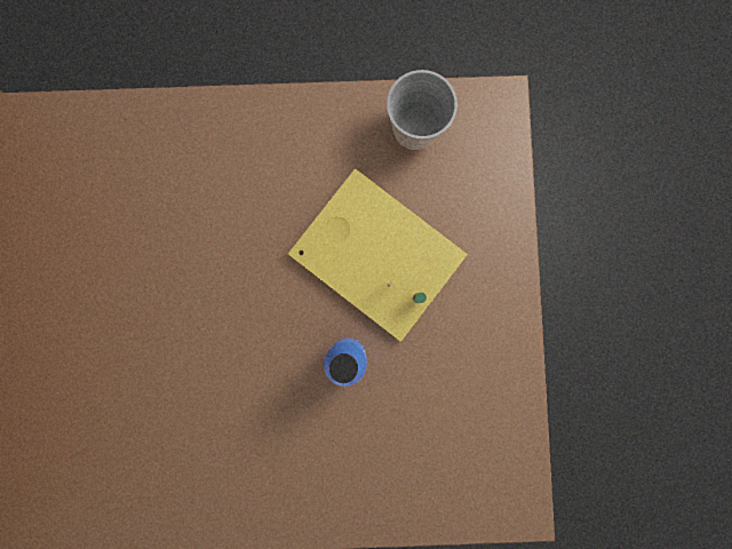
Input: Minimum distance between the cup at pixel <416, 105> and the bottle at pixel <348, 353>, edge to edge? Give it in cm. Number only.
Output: 25.0
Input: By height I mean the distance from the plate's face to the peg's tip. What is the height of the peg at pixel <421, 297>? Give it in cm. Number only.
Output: 4.0
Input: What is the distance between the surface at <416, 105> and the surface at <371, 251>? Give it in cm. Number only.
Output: 20.3
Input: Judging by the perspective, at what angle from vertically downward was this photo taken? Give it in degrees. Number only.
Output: 4
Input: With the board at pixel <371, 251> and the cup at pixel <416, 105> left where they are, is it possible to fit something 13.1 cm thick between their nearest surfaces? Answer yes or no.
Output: No
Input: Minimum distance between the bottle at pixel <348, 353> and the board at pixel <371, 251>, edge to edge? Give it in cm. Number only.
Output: 3.3
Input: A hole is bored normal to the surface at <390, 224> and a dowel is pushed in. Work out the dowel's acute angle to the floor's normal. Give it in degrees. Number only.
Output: 0
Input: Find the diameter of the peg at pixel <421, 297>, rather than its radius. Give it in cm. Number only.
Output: 1.3
